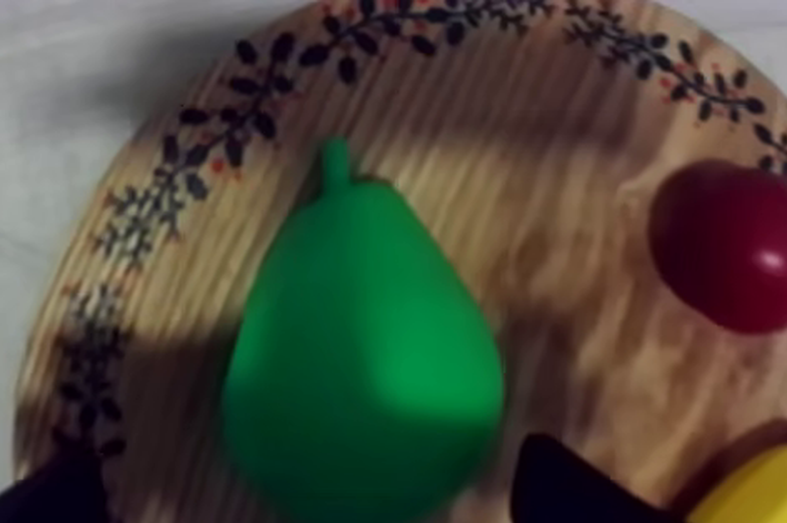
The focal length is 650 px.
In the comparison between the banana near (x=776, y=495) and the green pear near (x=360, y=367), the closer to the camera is the green pear.
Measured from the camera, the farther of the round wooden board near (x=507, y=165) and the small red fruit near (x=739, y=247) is the round wooden board.
